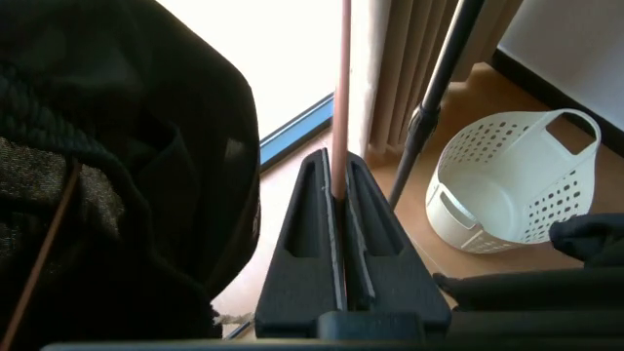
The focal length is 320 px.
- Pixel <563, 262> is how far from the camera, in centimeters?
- It's about 106.6 cm away.
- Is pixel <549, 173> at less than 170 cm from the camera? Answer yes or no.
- yes
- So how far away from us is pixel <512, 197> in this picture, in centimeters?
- Estimated at 113.7 cm.
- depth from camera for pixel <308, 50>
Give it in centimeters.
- Pixel <308, 50> sits about 110.3 cm away.
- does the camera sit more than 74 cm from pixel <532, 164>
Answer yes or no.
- yes
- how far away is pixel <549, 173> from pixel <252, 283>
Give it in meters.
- approx 1.041 m
